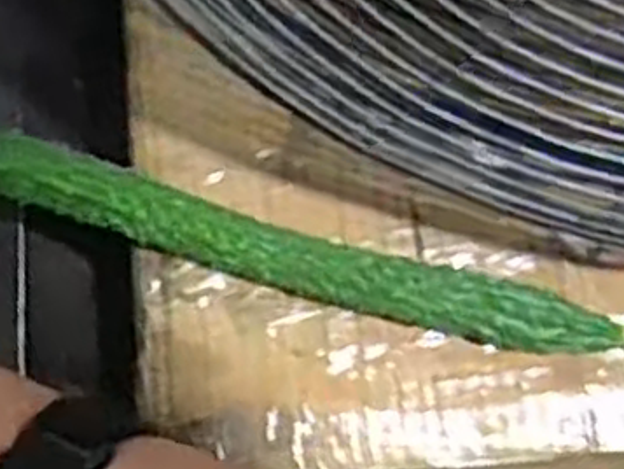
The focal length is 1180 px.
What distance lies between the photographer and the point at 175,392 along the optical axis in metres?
0.455

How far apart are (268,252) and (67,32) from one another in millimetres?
273

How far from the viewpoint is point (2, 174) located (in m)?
0.479

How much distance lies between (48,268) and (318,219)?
13.9 centimetres

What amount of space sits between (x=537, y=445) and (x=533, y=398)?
18 mm

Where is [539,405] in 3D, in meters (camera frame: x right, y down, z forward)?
(0.085, 0.065, 0.452)

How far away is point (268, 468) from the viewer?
1.459 ft

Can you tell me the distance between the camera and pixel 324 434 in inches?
17.67

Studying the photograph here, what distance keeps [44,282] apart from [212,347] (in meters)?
0.114

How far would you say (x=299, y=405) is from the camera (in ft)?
1.482

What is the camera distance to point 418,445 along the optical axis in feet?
1.470

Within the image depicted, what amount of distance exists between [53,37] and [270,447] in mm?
313

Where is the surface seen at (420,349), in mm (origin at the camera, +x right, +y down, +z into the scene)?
(41, 44, 459)

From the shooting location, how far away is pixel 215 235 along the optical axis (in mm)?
456

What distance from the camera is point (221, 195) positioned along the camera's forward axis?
0.490 meters

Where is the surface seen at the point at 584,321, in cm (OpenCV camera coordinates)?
(9.9, 3.2, 44.0)

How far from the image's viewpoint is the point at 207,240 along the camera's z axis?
457mm
